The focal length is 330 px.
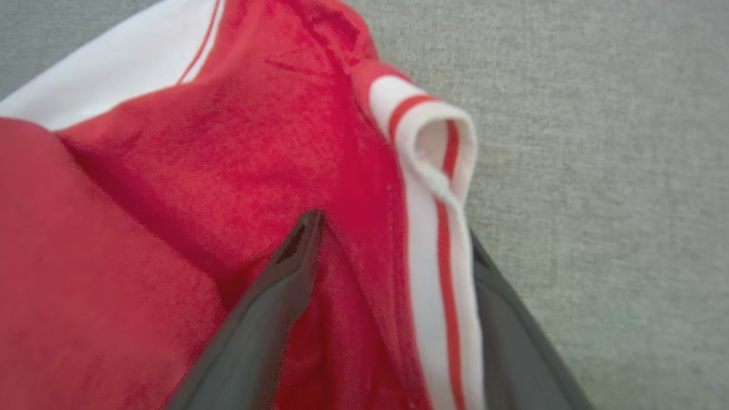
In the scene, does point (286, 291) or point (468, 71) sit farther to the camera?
point (468, 71)

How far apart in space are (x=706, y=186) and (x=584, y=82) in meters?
0.050

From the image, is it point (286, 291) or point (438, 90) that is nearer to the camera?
point (286, 291)

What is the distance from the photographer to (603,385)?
0.086 meters

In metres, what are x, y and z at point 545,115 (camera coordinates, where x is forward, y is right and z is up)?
(0.101, 0.058, 0.029)

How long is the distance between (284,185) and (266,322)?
4.7 centimetres

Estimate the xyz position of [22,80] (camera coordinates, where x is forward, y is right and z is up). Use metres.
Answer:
(0.129, -0.136, 0.049)

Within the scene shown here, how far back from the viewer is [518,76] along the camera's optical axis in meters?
0.105

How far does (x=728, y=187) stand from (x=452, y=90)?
0.303 ft

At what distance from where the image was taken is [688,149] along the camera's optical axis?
0.094m

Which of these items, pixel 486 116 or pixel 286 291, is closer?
pixel 286 291

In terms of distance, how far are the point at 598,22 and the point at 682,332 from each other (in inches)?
4.09

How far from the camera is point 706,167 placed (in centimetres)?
9.3

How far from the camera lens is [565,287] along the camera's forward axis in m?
0.091

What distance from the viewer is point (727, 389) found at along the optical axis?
3.23 inches

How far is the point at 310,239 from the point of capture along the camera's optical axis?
0.300 ft

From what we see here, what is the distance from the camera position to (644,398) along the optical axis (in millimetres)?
85

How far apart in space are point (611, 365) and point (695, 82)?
0.097 metres

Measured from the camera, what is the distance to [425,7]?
0.114m

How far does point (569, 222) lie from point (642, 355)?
0.141ft

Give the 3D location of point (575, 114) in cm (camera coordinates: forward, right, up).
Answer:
(10.0, 6.8, 2.9)
